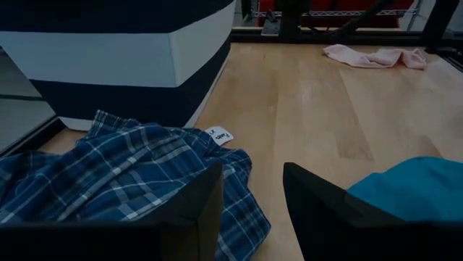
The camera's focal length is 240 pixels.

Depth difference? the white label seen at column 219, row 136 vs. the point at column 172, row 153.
11.7 centimetres more distance.

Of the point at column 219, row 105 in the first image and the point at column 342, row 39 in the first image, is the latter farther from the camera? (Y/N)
Y

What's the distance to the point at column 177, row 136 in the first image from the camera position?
Depth: 23.4 centimetres.

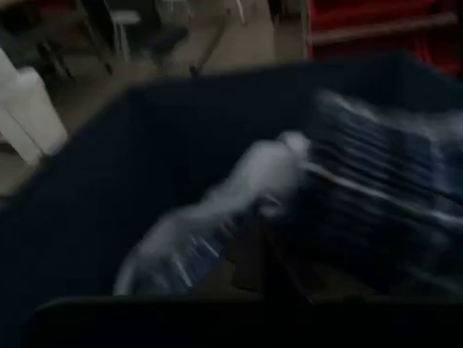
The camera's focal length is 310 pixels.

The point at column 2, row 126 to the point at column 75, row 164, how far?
The distance is about 278.3 centimetres.

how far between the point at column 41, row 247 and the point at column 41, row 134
Estimated: 276.2 centimetres.

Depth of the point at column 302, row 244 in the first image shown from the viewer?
Roughly 8.6 centimetres from the viewpoint.

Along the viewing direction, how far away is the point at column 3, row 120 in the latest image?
It's 242.3 centimetres away.

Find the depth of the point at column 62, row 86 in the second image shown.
The depth is 361.5 centimetres.

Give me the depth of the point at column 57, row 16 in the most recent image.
Roughly 349.0 centimetres from the viewpoint.

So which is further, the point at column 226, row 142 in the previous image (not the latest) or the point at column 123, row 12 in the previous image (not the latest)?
The point at column 226, row 142 in the previous image (not the latest) is more distant.

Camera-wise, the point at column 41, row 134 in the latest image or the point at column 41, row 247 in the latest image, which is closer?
The point at column 41, row 247 in the latest image is nearer.

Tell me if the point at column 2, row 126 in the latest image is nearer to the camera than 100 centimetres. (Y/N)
N

